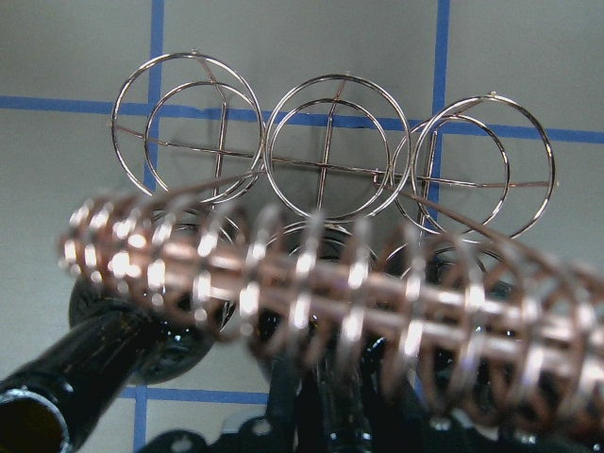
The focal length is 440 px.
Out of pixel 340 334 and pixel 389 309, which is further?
pixel 340 334

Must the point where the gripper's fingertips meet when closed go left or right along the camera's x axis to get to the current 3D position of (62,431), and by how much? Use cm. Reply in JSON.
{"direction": "left", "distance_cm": 7.4}

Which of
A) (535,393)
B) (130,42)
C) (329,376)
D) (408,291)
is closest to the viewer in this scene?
(408,291)

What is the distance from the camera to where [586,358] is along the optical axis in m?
0.094

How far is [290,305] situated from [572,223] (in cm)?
37.0

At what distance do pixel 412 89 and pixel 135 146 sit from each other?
0.235 meters

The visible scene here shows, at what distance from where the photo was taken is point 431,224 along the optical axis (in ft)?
1.196

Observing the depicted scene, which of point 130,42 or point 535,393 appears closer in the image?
point 535,393

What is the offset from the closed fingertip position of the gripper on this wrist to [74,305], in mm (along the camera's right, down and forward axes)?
(-119, -22, 42)

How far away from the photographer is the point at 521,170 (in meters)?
0.368

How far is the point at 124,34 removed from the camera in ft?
1.164

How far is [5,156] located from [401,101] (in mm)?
331

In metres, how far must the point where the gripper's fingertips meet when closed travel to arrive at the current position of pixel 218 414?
0.251

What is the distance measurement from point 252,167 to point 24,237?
0.655 ft

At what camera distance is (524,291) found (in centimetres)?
9.8

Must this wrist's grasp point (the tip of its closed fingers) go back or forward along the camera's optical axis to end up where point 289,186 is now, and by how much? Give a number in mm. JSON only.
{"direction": "forward", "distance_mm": 205}

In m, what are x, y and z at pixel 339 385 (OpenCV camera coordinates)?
(0.009, 0.048, 0.129)

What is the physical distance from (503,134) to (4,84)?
41.5 centimetres

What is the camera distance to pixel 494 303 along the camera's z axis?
9.0cm

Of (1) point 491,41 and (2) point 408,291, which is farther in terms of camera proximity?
(1) point 491,41

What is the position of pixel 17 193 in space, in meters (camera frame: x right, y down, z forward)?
(-0.241, -0.025, 0.360)

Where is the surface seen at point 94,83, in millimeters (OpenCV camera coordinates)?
(-174, -115, 356)

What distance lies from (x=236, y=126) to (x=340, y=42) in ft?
0.360

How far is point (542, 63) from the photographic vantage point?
363 millimetres

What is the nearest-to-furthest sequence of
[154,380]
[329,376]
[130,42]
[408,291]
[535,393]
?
[408,291] < [535,393] < [329,376] < [154,380] < [130,42]

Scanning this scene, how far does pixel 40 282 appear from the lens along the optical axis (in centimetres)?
36.4

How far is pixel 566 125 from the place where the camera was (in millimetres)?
366
